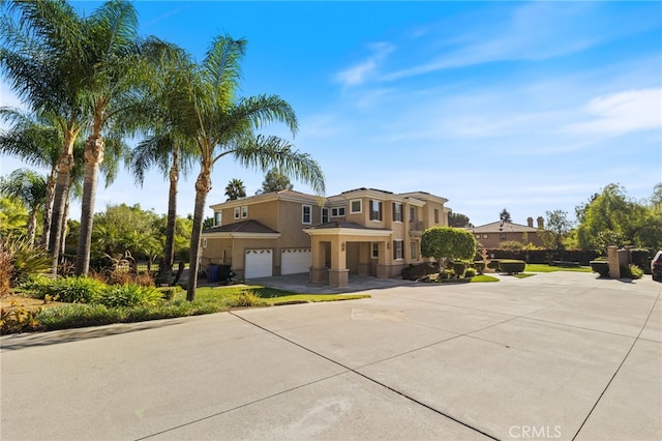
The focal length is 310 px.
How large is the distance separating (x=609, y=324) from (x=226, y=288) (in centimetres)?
1625

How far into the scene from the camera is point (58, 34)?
31.5 feet

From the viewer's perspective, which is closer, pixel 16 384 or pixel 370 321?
pixel 16 384

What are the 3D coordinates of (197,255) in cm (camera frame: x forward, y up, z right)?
(1102, -125, -483)

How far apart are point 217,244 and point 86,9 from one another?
1660 cm

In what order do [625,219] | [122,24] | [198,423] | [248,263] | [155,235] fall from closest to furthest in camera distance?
[198,423]
[122,24]
[248,263]
[155,235]
[625,219]

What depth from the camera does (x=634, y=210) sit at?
110 feet

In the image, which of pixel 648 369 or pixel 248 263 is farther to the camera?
pixel 248 263

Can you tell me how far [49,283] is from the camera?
920 centimetres

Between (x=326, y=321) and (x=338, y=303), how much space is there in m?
3.31

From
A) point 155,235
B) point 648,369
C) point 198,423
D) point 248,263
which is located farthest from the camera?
point 155,235

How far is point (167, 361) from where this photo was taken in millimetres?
5242

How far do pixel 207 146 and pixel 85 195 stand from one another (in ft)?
14.7

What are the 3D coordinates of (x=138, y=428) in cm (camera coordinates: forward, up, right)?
(341, -231, -215)

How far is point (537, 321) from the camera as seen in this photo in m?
9.23

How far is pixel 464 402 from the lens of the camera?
13.7 ft

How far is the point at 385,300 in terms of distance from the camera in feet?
42.5

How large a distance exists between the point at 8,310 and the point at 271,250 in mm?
16192

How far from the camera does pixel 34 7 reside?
30.5 ft

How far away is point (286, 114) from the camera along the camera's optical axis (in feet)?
39.3

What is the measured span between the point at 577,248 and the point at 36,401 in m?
47.6

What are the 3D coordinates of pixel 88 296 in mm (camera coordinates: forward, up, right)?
(8969, -2232, -7120)

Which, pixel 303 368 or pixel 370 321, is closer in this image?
pixel 303 368
